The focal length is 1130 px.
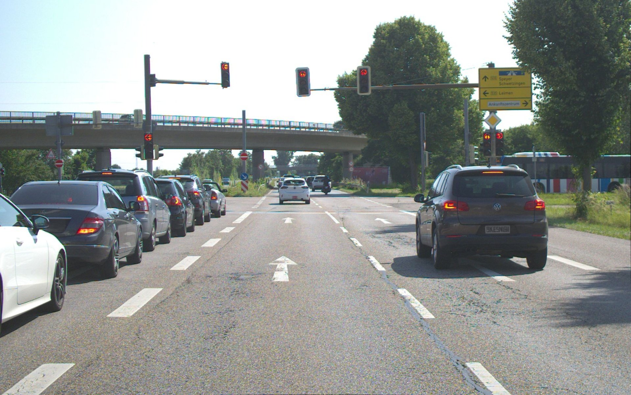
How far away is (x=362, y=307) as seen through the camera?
42.2ft

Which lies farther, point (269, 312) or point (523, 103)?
point (523, 103)

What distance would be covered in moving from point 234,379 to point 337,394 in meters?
0.94

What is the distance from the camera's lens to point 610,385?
8196 mm

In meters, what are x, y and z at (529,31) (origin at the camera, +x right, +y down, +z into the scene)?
(7.44, -5.54, 38.84)

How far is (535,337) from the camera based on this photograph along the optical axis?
10.6 m

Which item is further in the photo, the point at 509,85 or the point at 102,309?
the point at 509,85

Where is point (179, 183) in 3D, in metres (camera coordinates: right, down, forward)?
(-3.33, -0.24, 28.05)

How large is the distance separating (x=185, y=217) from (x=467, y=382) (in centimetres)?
2008

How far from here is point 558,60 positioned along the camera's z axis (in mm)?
38419

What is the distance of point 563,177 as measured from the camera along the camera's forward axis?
7584cm

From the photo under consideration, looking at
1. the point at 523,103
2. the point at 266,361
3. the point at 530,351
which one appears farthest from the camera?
the point at 523,103

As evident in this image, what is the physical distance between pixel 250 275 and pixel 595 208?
25.2m

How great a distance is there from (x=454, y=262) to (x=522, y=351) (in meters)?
7.83

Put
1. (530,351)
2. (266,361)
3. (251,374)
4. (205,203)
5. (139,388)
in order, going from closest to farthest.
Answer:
(139,388) < (251,374) < (266,361) < (530,351) < (205,203)

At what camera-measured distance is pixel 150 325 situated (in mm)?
11309

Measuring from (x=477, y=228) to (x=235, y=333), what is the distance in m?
7.03

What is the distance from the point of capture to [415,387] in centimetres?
803

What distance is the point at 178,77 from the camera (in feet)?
163

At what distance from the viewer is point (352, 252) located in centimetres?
2183

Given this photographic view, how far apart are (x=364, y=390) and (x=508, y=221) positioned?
9.53 m

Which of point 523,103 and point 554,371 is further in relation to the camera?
point 523,103

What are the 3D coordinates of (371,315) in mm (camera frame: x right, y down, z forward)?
(628, 1307, 12124)
